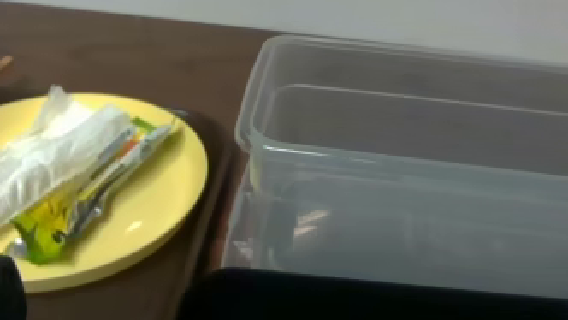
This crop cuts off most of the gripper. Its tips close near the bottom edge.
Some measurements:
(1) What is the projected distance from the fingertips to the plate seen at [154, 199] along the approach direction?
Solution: I'd say 9 in.
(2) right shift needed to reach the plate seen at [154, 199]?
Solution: no
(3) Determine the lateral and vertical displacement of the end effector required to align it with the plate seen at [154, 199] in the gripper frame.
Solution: It's 3 in left and 5 in down in the gripper's frame.
